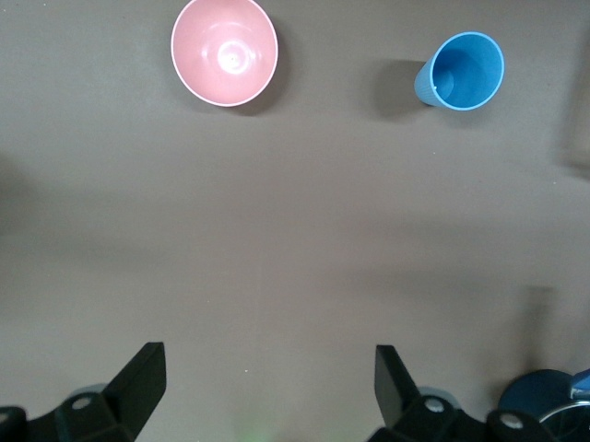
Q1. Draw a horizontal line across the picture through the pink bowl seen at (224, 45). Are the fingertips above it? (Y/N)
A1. N.

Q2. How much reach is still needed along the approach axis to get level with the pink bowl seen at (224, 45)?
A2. 35.2cm.

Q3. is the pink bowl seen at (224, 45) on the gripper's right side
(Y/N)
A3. N.

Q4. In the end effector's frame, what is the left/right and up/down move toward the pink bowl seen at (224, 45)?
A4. Left by 8.5cm; up by 26.2cm.

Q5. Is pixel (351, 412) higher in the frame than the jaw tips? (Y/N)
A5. N.

